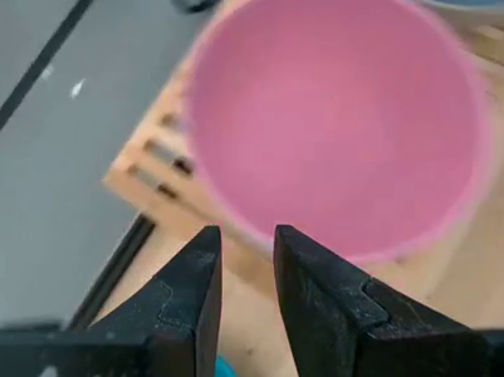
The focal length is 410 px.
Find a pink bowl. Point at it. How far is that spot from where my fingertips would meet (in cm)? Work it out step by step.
Where the fingertips would meet: at (255, 241), depth ≈ 11.0 cm
Pink bowl: at (339, 116), depth ≈ 23.7 cm
Ahead = object depth - fingertip depth = 23.7 - 11.0 = 12.7 cm
Right of the fingertips ≈ 6.1 cm
Down from the fingertips ≈ -5.0 cm
Total distance = √(ahead² + right² + down²) = √(12.7² + 6.1² + (-5.0)²) = 14.9 cm
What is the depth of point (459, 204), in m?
0.182
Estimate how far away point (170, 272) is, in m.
0.075
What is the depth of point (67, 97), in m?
1.623
